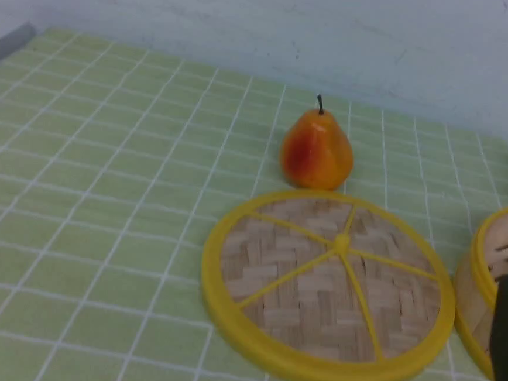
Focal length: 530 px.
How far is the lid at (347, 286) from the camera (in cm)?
47.1
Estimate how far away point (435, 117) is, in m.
0.797
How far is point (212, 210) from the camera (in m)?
0.520
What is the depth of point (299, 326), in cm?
40.2
